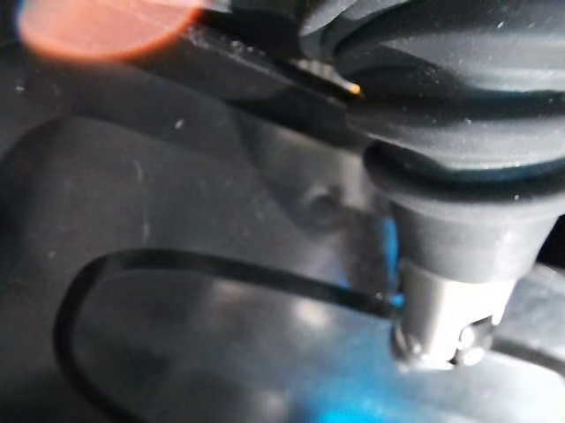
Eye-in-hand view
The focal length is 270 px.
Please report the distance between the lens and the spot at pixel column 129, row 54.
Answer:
78 mm
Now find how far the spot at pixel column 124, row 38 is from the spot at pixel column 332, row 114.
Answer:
66 mm
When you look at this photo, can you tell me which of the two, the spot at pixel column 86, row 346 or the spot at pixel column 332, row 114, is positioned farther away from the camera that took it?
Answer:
the spot at pixel column 86, row 346
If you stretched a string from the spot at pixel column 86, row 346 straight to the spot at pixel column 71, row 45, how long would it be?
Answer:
110 mm
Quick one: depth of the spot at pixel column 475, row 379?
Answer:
125 mm
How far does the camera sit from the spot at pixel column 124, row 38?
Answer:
78 mm
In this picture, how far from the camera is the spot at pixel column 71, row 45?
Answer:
77 mm
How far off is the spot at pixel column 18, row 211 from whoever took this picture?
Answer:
89 mm
